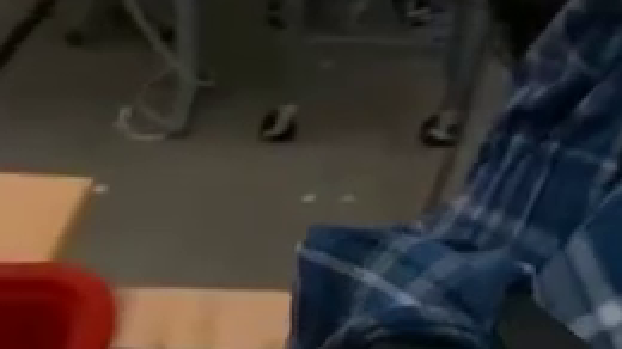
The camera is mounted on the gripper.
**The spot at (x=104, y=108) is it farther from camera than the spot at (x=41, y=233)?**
yep

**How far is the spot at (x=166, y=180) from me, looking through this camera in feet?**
8.3

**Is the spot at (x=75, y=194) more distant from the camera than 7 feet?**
nope

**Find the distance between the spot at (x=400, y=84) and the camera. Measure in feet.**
10.5

